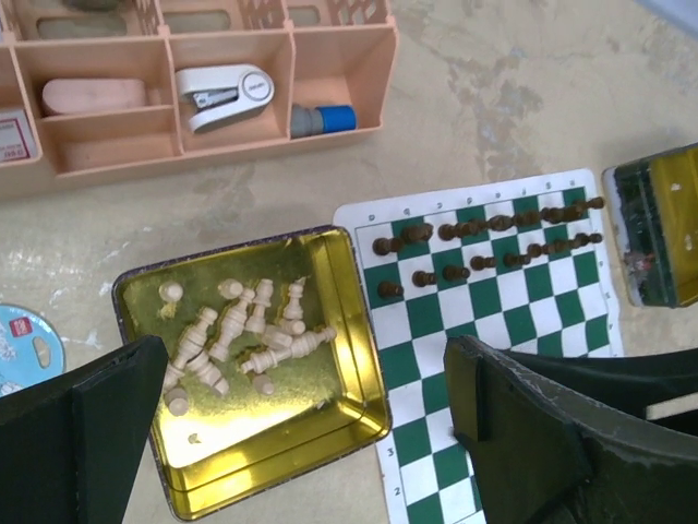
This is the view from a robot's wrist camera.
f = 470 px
Input: How far away from the viewer does the peach desk organiser at pixel (128, 131) sit?
Output: 0.316 m
Input: As seen in the photo, which lies farther from the camera: the green-and-white board at pixel (509, 317) or pixel (154, 297)?
Output: The green-and-white board at pixel (509, 317)
Input: I want the one farther from the camera, pixel (20, 483) or the empty gold tin at pixel (695, 218).
Output: The empty gold tin at pixel (695, 218)
Input: What's the distance to pixel (521, 318) from the camera position?
Output: 0.491 m
